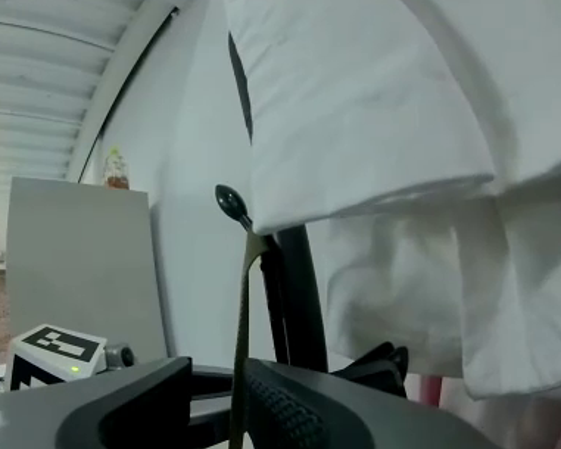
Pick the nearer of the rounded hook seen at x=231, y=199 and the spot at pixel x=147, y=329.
The rounded hook seen at x=231, y=199
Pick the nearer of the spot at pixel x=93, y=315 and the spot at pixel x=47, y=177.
The spot at pixel x=93, y=315
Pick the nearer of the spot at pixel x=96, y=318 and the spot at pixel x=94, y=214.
The spot at pixel x=96, y=318
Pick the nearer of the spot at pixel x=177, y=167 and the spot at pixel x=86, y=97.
The spot at pixel x=177, y=167
